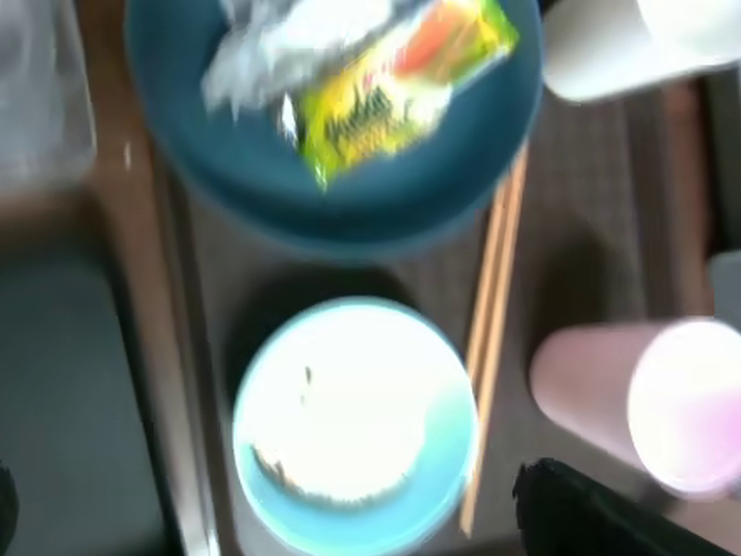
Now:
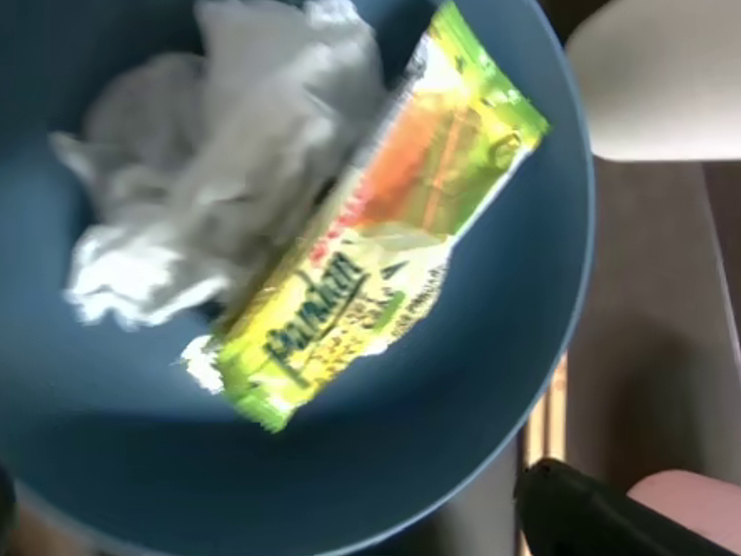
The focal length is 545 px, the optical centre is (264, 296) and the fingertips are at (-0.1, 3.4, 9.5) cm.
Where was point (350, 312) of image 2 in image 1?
[379, 123]
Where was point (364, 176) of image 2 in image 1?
[403, 39]
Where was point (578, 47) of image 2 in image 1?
[550, 18]
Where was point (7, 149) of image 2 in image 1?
out of view
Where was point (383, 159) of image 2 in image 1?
[414, 36]
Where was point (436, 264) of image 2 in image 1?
[439, 105]
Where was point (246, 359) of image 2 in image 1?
[312, 134]
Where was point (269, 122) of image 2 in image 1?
out of view
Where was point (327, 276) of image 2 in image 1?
[370, 99]
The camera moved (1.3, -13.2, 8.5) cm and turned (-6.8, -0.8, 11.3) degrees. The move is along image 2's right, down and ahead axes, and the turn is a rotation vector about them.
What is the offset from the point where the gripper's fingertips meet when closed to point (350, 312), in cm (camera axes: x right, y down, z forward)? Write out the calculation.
Match in image 1: (379, 123)
Lens distortion: small
Without the rotation = (379, 123) rotated by (6.8, 0.8, -11.3) degrees = (348, 27)
Disparity in y = 27 - 312 = -285 px
Pixels from centre = 27 - 296 = -269 px
Depth = (focal length × move down - pixels from centre × move ahead) / disparity = (545 × (-13.2) - (-269) × 8.5) / (-285) = (-7194 - (-2286.5)) / (-285) = -4907.5 / (-285) = 17.2 cm
Right of the camera = (x - centre x) × depth / focal length = (350 - 264) × 17.2 / 545 = 2.7 cm
Down from the camera = (y - centre y) × depth / focal length = (312 - 296) × 17.2 / 545 = 0.5 cm
From the fingertips = (right, down, depth) - fingertips = (2.7, 0.5, 17.2) - (-0.1, 3.4, 9.5) = (2.8, -2.9, 7.7) cm
Between the fingers? no
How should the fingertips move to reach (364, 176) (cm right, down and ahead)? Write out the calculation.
Match in image 1: (403, 39)
Lens distortion: small
Without the rotation = (403, 39) rotated by (6.8, 0.8, -11.3) degrees = (357, -71)
Disparity in y = -71 - 176 = -247 px
Pixels from centre = -71 - 296 = -367 px
Depth = (focal length × move down - pixels from centre × move ahead) / disparity = (545 × (-13.2) - (-367) × 8.5) / (-247) = (-7194 - (-3119.5)) / (-247) = -4074.5 / (-247) = 16.5 cm
Right of the camera = (x - centre x) × depth / focal length = (364 - 264) × 16.5 / 545 = 3.0 cm
Down from the camera = (y - centre y) × depth / focal length = (176 - 296) × 16.5 / 545 = -3.6 cm
From the fingertips = (right, down, depth) - fingertips = (3.0, -3.6, 16.5) - (-0.1, 3.4, 9.5) = (3.1, -7.0, 7.0) cm
Between the fingers? no
